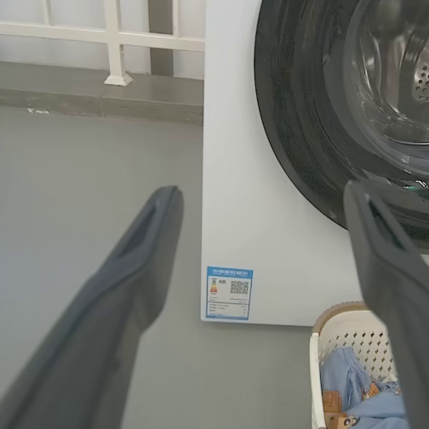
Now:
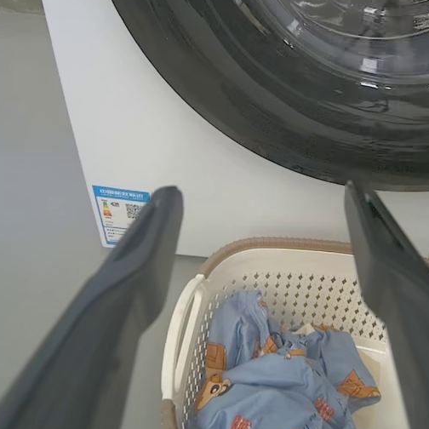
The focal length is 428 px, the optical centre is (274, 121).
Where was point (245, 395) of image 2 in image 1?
[373, 423]
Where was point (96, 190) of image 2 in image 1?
[209, 270]
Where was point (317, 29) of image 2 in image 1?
[394, 137]
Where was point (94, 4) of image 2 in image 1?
[243, 125]
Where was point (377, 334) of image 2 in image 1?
out of view
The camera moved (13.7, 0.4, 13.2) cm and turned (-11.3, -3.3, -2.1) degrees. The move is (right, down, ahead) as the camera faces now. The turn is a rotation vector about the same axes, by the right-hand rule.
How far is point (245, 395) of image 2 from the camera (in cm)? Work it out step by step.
Match in image 1: (373, 423)
Lens distortion: too large to triangulate
Estimated depth: about 32.8 cm
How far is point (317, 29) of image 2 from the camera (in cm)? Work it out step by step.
Match in image 1: (394, 137)
Lens distortion: small
With the camera's turn undone = (394, 137) rotated by (11.3, 3.3, 2.1) degrees = (424, 57)
Parallax in x = 424 - 317 = 107 px
Pixels from centre = 424 - 274 = 150 px
Depth = (focal length * move right - pixels from centre * move ahead) / parallax = (428 * 13.7 - 150 * 13.2) / 107 = (5863.6 - 1980) / 107 = 3883.6 / 107 = 36.3 cm
